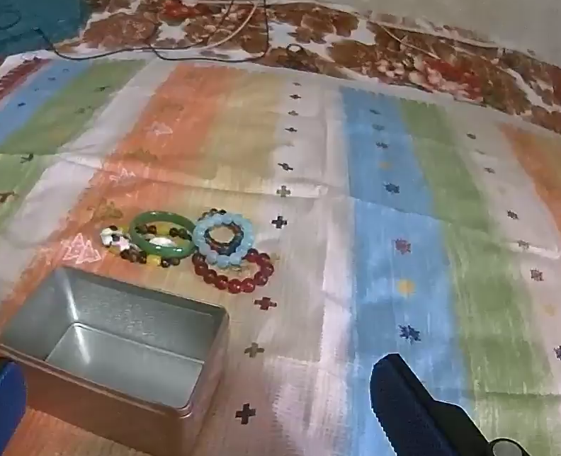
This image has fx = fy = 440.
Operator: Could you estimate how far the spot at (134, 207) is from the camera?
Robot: ~18 inches
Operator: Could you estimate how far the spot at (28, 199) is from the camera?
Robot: ~18 inches
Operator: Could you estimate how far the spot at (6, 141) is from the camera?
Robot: ~21 inches
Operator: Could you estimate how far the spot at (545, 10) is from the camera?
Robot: ~37 inches
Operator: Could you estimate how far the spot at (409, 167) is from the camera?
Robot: ~24 inches
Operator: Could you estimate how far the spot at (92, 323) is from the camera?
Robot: ~13 inches
